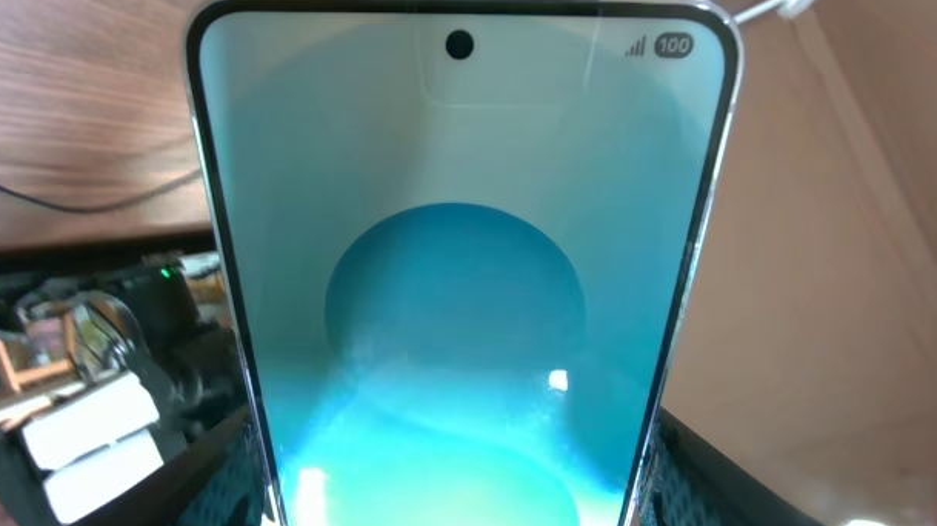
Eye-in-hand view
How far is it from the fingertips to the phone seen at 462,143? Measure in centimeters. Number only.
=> 5.6
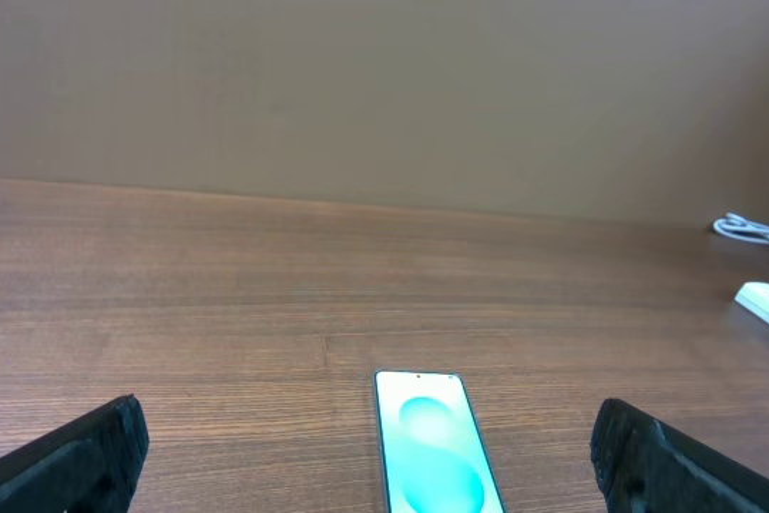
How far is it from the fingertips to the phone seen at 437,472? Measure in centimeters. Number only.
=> 22.3
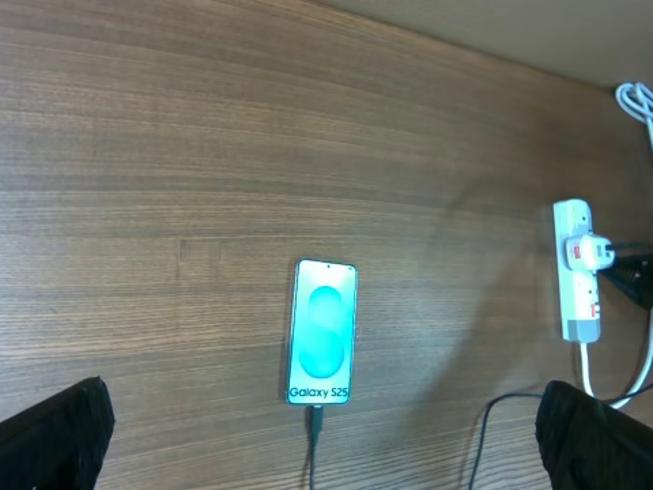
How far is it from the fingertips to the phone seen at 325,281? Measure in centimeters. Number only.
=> 36.8
